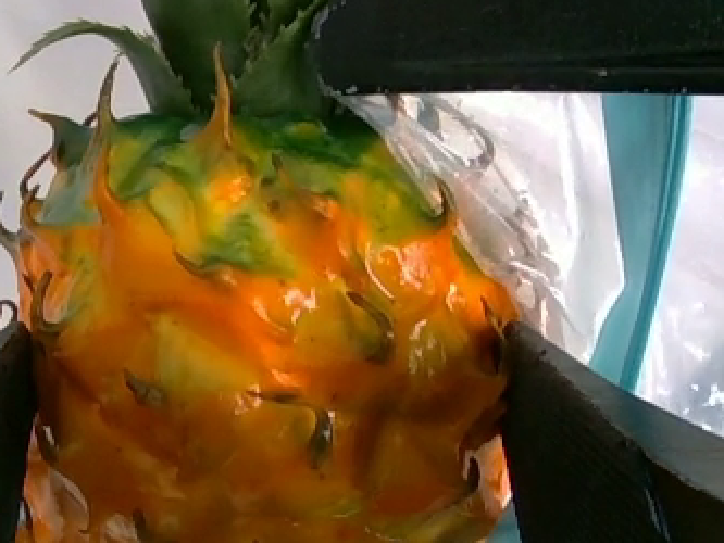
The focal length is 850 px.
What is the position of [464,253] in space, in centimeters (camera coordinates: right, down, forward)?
(1.6, -0.3, 14.0)

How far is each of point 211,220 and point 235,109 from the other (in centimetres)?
2.3

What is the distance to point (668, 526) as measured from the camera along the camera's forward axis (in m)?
0.091

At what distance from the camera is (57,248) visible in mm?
129

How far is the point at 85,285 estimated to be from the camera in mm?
125

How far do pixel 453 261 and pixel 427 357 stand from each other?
0.66 inches

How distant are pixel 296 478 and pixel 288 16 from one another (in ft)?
0.237

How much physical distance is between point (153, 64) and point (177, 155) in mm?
22

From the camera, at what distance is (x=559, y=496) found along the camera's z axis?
0.405 ft

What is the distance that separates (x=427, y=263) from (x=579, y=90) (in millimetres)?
35

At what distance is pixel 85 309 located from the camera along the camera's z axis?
0.124 meters

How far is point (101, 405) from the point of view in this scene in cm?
12.4

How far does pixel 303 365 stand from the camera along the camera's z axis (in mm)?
121

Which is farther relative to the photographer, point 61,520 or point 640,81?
point 61,520

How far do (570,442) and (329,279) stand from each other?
4.0 centimetres

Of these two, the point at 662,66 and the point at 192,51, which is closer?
the point at 662,66

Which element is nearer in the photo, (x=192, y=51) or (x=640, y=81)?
(x=640, y=81)

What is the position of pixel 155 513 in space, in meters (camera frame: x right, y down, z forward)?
(-0.031, 0.036, 0.126)

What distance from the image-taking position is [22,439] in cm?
13.1

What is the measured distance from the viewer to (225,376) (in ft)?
0.392

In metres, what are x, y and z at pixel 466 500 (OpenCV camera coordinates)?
(0.016, 0.036, 0.137)
